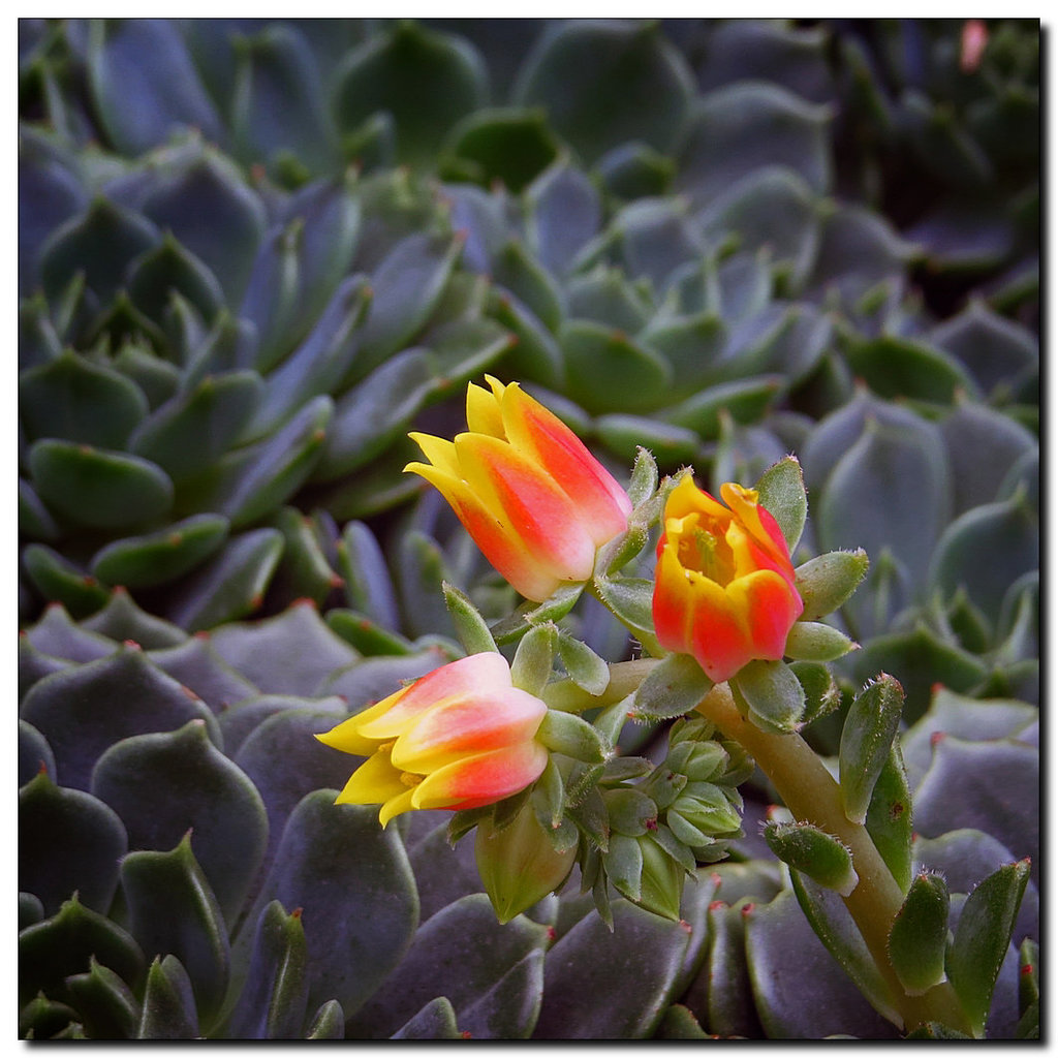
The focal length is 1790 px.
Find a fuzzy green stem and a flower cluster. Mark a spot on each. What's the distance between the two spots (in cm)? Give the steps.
Fuzzy green stem: pixel (831, 817), depth ≈ 10.4 cm
Flower cluster: pixel (537, 558), depth ≈ 10.1 cm
Gap across the image ≈ 2.3 cm
Depth gap = 10.4 − 10.1 = 0.3 cm
Straight-line distance = √(gap across the image² + depth gap²) = √(2.3² + 0.3²) = 2.3 cm
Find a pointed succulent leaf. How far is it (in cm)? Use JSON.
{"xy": [339, 884], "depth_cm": 12.1}
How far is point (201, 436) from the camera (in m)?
0.149
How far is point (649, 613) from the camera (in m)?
0.099
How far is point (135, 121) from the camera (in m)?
0.172
